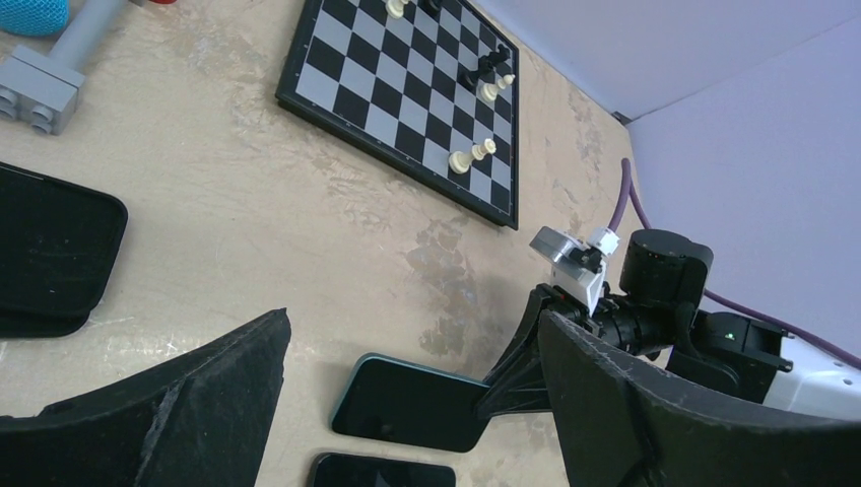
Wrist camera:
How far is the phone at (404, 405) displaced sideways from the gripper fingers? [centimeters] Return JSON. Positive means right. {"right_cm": -1.9}
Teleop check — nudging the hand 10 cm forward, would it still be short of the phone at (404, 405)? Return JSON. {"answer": false}
